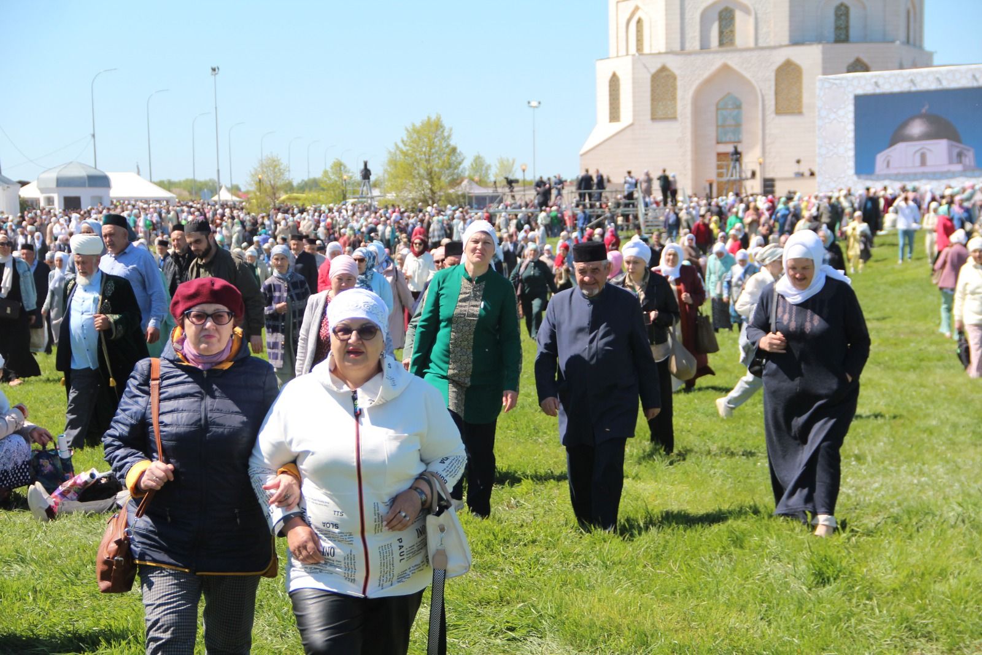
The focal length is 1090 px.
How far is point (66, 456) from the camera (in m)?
7.47
